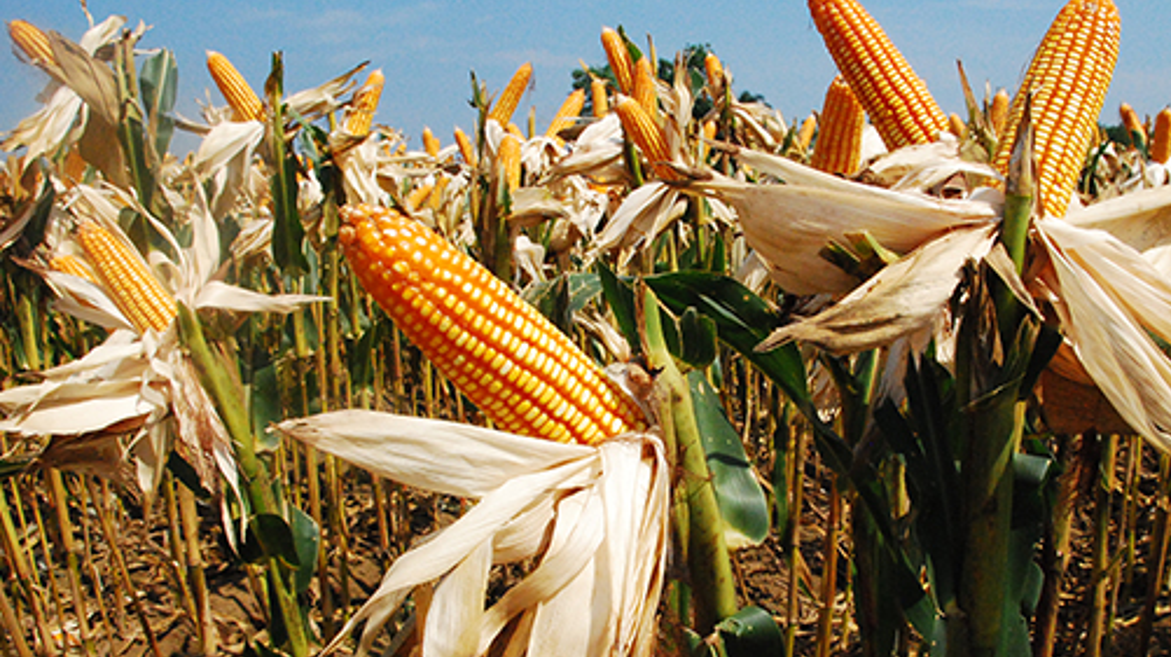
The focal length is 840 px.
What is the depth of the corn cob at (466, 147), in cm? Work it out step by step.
Endpoints: (457, 128), (475, 167)
Real size ≈ 32.1 cm
Apparent size = sqrt((475 - 457)^2 + (167 - 128)^2) = 43 px
Depth = focal length * real size / apparent size = 840 * 32.1 / 43 = 627.1 cm
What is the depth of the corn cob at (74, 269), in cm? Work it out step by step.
Endpoints: (48, 262), (98, 279)
Real size ≈ 12.3 cm
Apparent size = sqrt((98 - 48)^2 + (279 - 262)^2) = 53 px
Depth = focal length * real size / apparent size = 840 * 12.3 / 53 = 194.9 cm
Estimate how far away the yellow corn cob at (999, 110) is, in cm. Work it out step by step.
Endpoints: (1003, 88), (994, 136)
Real size ≈ 9.3 cm
Apparent size = sqrt((1003 - 994)^2 + (136 - 88)^2) = 49 px
Depth = focal length * real size / apparent size = 840 * 9.3 / 49 = 159.4 cm
